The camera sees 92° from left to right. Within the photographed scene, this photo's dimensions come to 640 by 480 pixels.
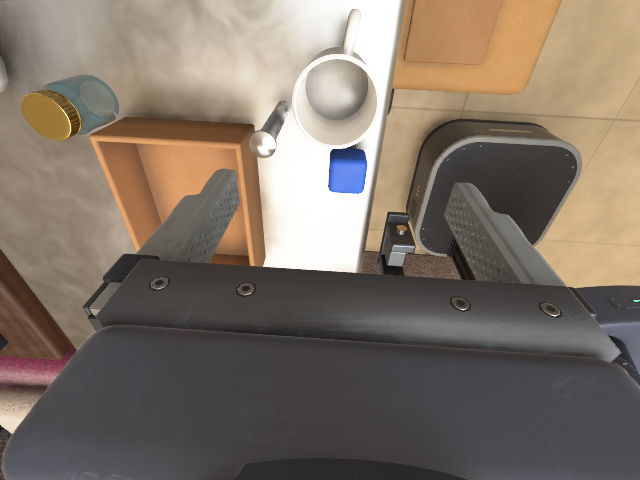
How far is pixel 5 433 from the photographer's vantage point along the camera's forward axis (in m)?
1.651

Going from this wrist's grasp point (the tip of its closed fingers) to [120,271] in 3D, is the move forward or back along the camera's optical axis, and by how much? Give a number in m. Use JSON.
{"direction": "back", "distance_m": 0.073}

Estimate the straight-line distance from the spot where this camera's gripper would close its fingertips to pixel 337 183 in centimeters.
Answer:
25.6

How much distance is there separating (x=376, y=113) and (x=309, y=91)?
0.117 metres

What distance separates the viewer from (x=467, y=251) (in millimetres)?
135

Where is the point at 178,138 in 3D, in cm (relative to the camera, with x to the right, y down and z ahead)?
(-16.6, -11.9, 36.1)

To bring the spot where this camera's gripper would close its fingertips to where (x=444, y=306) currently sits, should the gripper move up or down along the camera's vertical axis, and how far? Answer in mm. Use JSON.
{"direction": "down", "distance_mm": 40}

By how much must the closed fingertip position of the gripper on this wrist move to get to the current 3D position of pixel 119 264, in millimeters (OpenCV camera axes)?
(-72, 32, -70)

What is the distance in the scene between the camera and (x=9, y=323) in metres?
1.070

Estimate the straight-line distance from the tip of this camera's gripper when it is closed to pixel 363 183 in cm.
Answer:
26.1

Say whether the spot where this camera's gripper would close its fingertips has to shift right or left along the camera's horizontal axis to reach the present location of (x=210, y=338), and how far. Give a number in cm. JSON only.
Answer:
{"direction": "left", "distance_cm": 3.4}

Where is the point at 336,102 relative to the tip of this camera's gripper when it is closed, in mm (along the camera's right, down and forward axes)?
(9, -151, 231)

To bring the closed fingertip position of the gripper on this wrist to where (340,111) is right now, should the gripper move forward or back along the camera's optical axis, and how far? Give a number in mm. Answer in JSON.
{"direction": "forward", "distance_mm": 237}

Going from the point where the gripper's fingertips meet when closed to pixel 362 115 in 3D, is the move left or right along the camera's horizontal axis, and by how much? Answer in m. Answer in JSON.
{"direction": "right", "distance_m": 0.039}

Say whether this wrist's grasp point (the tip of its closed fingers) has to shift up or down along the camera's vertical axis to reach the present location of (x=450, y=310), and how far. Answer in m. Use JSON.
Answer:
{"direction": "down", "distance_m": 0.041}

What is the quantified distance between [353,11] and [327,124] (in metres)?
0.125

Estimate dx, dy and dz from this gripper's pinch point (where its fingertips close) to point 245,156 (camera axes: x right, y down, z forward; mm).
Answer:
(-105, -79, 221)

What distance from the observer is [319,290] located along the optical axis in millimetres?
73

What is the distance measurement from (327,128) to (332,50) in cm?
8.3

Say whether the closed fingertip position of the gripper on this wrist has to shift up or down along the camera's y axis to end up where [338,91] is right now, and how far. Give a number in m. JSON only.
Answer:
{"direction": "up", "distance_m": 0.161}
